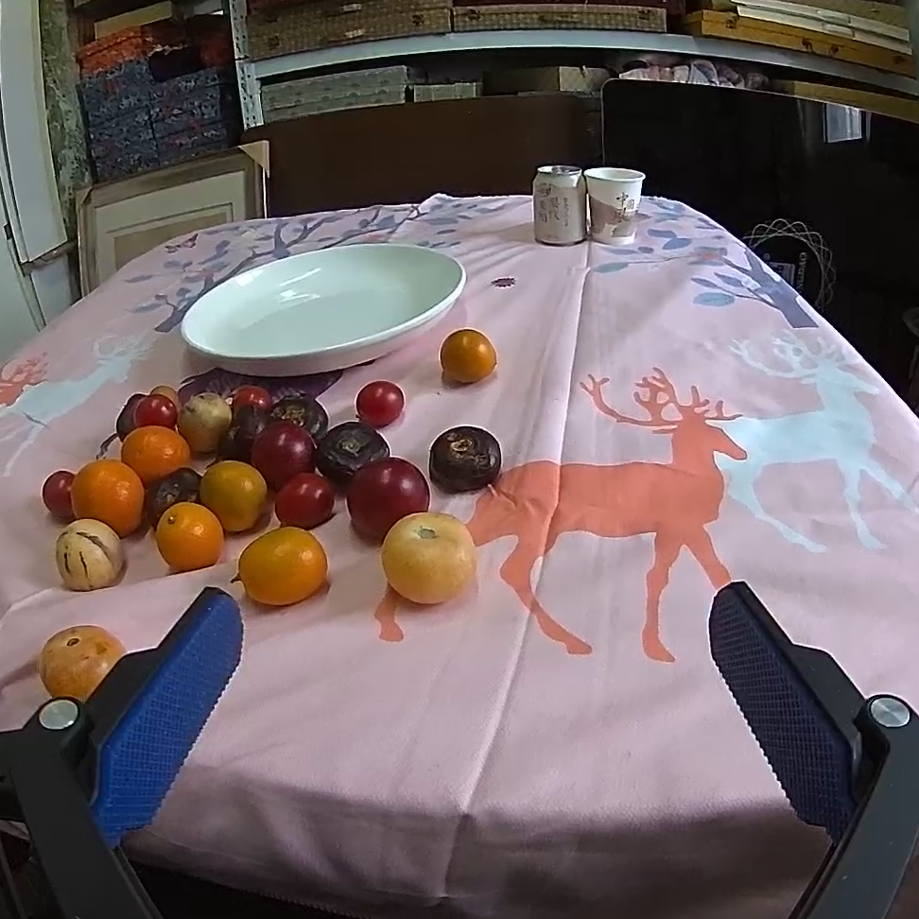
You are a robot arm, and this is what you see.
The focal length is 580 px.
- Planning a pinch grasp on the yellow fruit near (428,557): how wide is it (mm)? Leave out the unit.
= 40
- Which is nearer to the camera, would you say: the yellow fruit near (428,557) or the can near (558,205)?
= yellow fruit
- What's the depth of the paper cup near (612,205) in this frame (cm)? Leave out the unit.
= 63.0
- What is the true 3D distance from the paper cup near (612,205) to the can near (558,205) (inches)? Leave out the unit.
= 2.5
